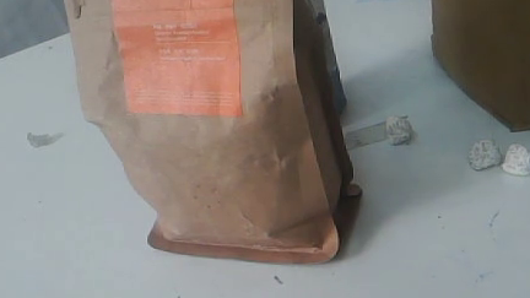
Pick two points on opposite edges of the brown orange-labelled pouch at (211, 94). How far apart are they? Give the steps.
True size: about 10.5 cm
Edge pixels: (98, 125), (324, 64)
Apparent size = sqrt((324 - 98)^2 + (125 - 64)^2) = 234 px
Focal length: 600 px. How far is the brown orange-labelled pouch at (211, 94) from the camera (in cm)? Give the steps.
Distance = focal length * true size / apparent size = 600 * 10.5 / 234 = 26.9 cm
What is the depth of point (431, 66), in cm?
47.2
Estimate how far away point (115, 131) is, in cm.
26.7
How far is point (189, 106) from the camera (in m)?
0.256
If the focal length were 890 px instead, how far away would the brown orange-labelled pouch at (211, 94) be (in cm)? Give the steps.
Distance = focal length * true size / apparent size = 890 * 10.5 / 234 = 39.9 cm
